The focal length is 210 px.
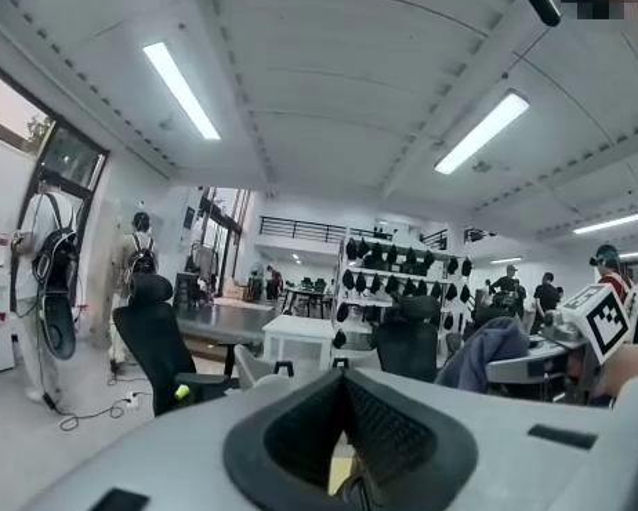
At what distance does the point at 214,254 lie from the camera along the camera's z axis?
5330 mm

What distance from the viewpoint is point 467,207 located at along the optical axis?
11.418ft

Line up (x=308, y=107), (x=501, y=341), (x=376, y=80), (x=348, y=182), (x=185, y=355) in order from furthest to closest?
(x=348, y=182) → (x=308, y=107) → (x=376, y=80) → (x=185, y=355) → (x=501, y=341)

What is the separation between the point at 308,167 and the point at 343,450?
3.448m

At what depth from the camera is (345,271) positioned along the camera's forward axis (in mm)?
2720

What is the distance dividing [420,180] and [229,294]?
6.249 metres

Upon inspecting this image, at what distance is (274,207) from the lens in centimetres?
612.9

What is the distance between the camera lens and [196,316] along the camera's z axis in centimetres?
373.9

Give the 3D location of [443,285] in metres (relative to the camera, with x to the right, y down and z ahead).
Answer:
(1.895, 0.440, 2.821)

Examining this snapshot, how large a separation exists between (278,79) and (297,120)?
23.15 inches

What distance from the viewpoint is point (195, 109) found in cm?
164.9

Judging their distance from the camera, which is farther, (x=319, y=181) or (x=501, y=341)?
(x=319, y=181)

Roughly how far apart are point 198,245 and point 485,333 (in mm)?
5699

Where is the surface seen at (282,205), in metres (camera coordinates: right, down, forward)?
(-1.087, -1.491, 6.126)

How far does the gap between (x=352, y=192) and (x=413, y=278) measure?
1.830 m

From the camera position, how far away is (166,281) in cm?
124.1

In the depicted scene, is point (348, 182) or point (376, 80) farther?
point (348, 182)

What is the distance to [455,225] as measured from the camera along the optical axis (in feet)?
11.544

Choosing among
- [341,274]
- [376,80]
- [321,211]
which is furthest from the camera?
[321,211]

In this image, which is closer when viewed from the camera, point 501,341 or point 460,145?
point 501,341

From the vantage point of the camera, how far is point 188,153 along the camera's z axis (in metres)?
3.063

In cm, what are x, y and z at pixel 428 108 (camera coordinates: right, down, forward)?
(103.3, -146.8, 166.1)

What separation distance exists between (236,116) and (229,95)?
10.91 inches
